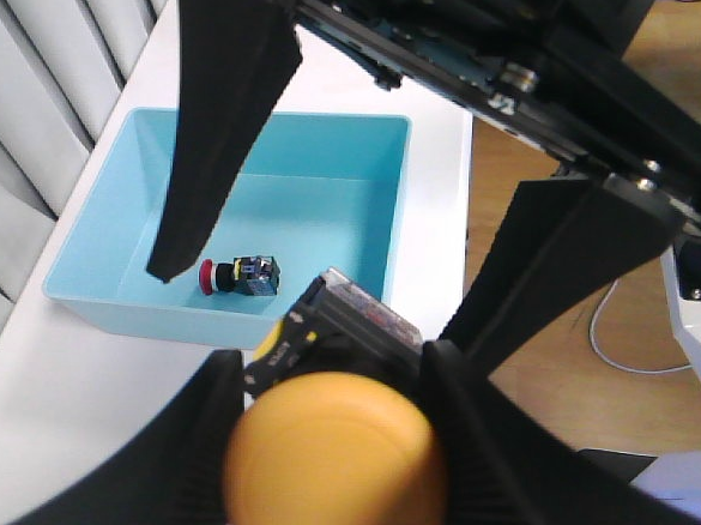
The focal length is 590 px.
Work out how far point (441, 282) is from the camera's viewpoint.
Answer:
610mm.
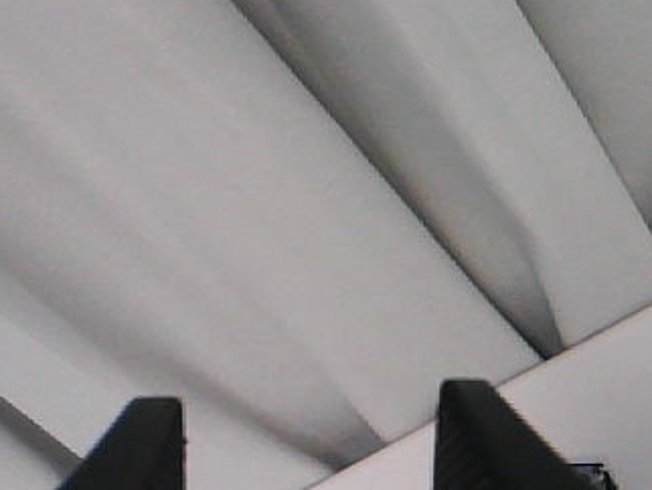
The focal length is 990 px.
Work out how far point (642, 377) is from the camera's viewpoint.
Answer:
643mm.
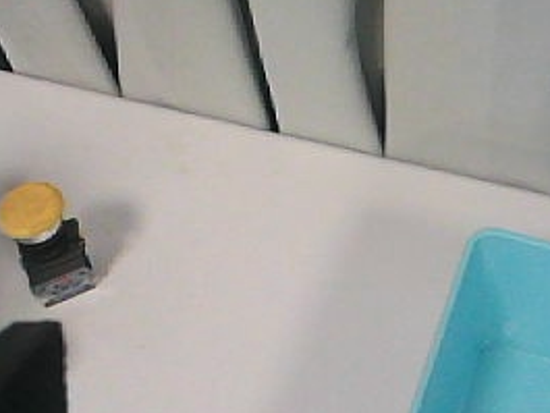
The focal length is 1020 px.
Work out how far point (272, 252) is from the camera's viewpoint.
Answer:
655mm.
